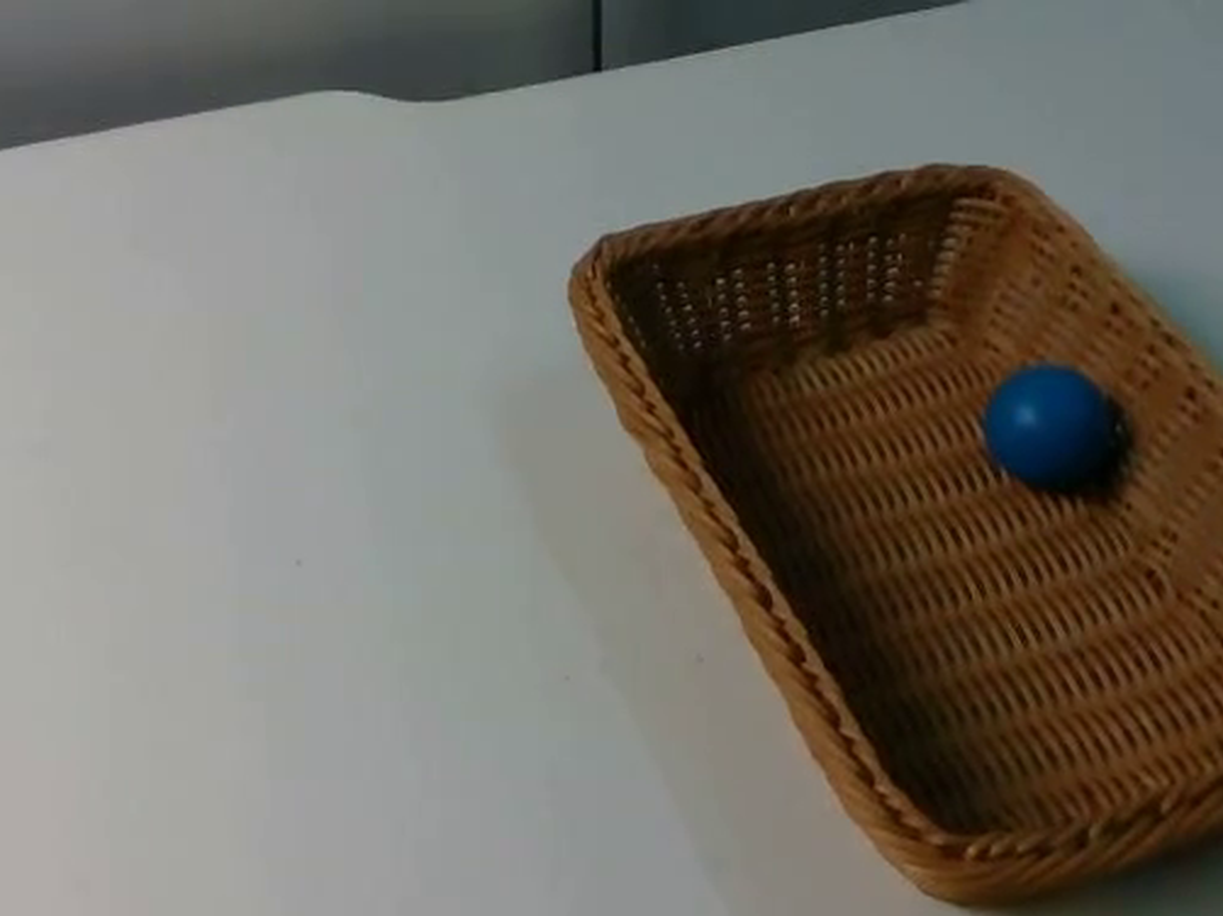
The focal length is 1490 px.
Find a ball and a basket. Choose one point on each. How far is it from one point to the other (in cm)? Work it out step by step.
Ball: pixel (1048, 427), depth ≈ 53.1 cm
Basket: pixel (1007, 527), depth ≈ 54.3 cm
Difference across the image ≈ 3.7 cm
Depth difference = 54.3 − 53.1 = 1.2 cm
Total distance = √(difference across the image² + depth difference²) = √(3.7² + 1.2²) = 3.9 cm
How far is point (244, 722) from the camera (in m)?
0.490
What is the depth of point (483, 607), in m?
0.524
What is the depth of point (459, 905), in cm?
44.7
